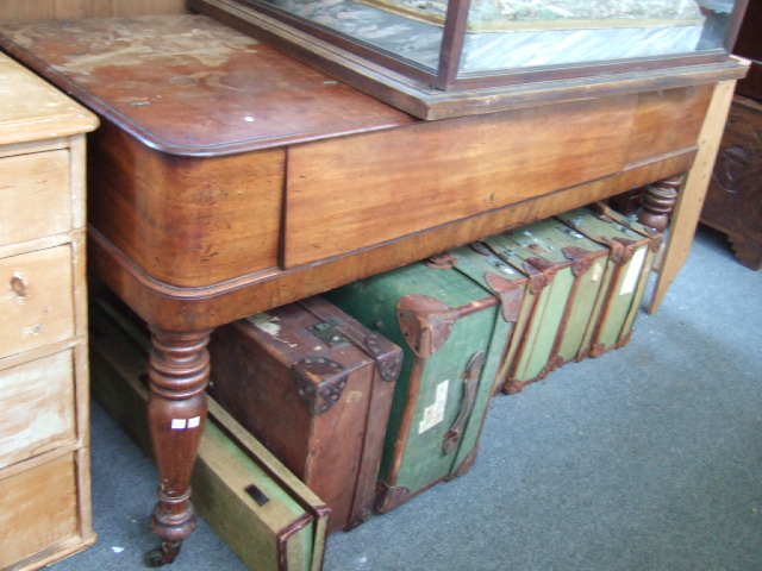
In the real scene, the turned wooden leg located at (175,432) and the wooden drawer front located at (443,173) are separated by 2.4ft, point to point.
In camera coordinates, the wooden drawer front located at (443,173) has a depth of 7.7ft.
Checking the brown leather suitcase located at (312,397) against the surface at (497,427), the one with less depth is the brown leather suitcase located at (312,397).
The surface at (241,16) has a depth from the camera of 8.5ft.
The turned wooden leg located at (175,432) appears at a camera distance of 7.2ft.
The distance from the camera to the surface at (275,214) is 6.9ft.
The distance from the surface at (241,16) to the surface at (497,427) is 3.8ft.
